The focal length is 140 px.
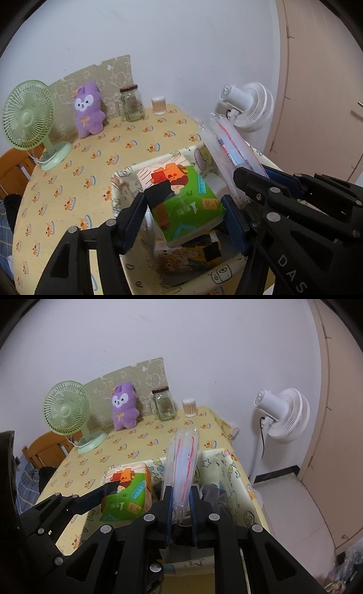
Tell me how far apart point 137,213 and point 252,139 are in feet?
4.00

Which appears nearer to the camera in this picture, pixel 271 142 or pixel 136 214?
pixel 136 214

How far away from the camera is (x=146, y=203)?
0.11 metres

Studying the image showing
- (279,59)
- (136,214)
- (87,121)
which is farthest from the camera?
(279,59)

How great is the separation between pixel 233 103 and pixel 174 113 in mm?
295

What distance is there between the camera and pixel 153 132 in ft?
1.47

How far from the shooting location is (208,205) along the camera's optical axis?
0.10 metres

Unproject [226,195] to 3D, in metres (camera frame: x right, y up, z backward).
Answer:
(0.037, -0.039, -0.106)

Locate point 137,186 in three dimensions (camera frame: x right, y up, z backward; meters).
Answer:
(-0.061, -0.053, -0.182)

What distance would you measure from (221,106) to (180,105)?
10.85 inches

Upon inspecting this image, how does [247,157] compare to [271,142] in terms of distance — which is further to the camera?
[271,142]

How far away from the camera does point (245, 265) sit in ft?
0.22

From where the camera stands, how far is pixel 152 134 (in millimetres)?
438

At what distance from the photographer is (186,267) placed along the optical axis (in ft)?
0.39

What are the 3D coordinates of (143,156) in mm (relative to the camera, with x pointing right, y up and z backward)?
(-98, -22, -351)

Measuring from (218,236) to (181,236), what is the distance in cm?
12.0

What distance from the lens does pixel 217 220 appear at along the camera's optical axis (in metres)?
0.10

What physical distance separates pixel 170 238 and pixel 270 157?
140.7 cm

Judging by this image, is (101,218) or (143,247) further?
(101,218)

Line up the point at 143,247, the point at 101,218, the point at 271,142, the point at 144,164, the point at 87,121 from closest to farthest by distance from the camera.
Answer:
the point at 143,247, the point at 144,164, the point at 101,218, the point at 87,121, the point at 271,142

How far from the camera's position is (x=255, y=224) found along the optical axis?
0.203 feet

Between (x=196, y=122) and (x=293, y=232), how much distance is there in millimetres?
468

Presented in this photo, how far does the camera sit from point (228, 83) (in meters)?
0.76
